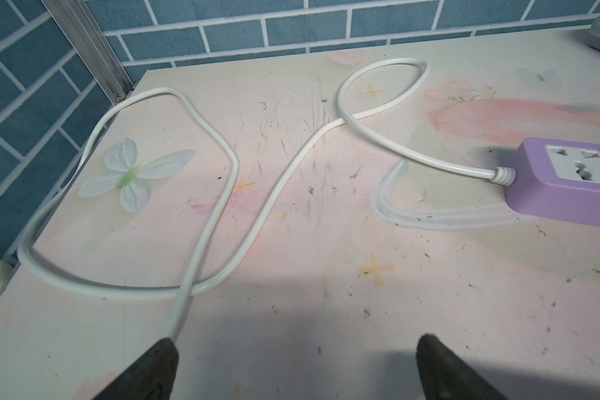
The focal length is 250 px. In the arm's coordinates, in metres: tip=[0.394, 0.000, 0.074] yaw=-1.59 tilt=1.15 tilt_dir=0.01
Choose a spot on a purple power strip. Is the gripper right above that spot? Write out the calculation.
Purple power strip: at (579, 201)
Where the gripper would land: (303, 364)
Offset right in the picture ≈ 0.190 m
Offset up in the picture ≈ 0.084 m
Picture right, in the arm's axes = (cos(yaw), sin(yaw)) = (cos(-1.59), sin(-1.59)) = (-0.019, -1.000)
Picture up, in the arm's axes = (-sin(yaw), cos(yaw)) = (1.000, -0.019)
Move = offset right * picture right + offset up * picture up = 0.190 * (-0.019, -1.000) + 0.084 * (1.000, -0.019) = (0.080, -0.192) m
New position = tip + move = (0.394, 0.000) + (0.080, -0.192) = (0.474, -0.192) m
Length of the move = sqrt(0.080^2 + (-0.192)^2) = 0.208 m
Lined up (within 0.02 m)? 0.208 >= 0.02, so no
